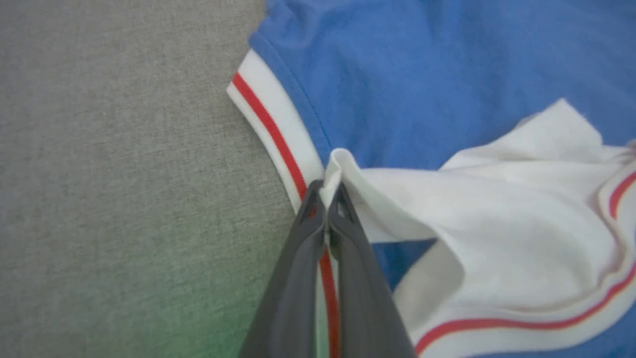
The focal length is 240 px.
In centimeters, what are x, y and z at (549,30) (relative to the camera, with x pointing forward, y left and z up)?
(13.2, -13.5, 8.2)

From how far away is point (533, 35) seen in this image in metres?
0.131

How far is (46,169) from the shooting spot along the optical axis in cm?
10.1

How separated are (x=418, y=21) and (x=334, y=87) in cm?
6.7

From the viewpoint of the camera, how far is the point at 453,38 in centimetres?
13.3

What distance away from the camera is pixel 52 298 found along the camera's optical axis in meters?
0.088

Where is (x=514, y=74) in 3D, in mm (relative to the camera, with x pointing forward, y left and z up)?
(126, -106, 52)

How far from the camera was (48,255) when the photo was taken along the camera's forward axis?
0.303 ft

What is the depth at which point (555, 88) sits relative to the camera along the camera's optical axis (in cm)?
12.5

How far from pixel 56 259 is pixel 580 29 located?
0.289 m

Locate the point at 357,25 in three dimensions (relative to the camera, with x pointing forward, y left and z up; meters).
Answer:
(0.131, -0.022, 0.080)

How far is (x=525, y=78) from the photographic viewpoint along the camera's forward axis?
126 millimetres

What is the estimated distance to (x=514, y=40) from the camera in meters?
0.130

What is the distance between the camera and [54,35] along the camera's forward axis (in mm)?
121
